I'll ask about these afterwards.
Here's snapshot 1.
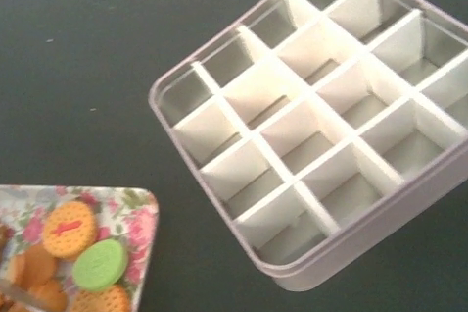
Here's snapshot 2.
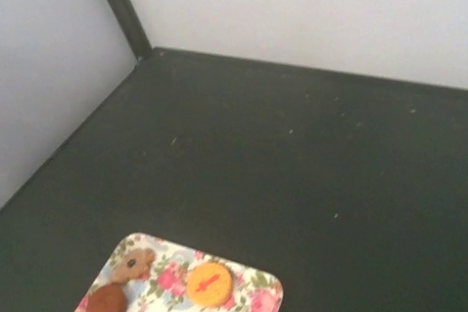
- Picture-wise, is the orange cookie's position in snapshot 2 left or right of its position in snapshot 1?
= right
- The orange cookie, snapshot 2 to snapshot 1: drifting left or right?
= left
